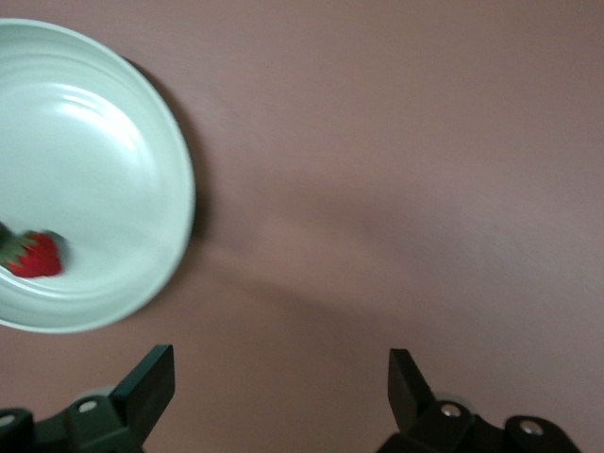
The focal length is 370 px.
Input: How far off is the spot at (130, 255) from whoever took this picture?
Output: About 26.2 cm from the camera.
Input: Kindly provide the distance between the spot at (523, 299) and the spot at (130, 255).
Output: About 29.9 cm, straight-line.
Input: How far does the camera sit from the spot at (345, 129)?
Output: Roughly 25.7 cm.
Input: distance from camera to the spot at (523, 299)?
Output: Close to 28.3 cm.
Input: What's the camera's distance to the spot at (570, 55)?
Output: Somewhere near 25.1 cm.
Input: Depth reading at the spot at (314, 279)?
Output: 27.6 cm or so.
